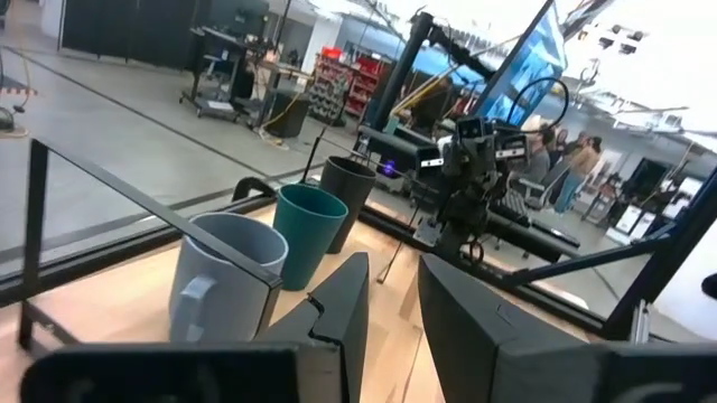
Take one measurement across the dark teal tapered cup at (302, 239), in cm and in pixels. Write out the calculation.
True span ≈ 6.9 cm
Edge pixels: (273, 223), (325, 251)
Apparent span = √((325 − 273)² + (251 − 223)²) = 59 px
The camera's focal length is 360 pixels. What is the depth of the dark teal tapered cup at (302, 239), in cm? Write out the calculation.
Distance = focal length × true span / apparent span = 360 × 6.9 / 59 = 42.1 cm
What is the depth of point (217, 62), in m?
4.503
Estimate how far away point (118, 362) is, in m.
0.035
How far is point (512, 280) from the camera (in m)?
0.807
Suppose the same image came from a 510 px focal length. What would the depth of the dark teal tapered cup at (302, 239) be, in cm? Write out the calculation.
Distance = focal length × true span / apparent span = 510 × 6.9 / 59 = 59.6 cm
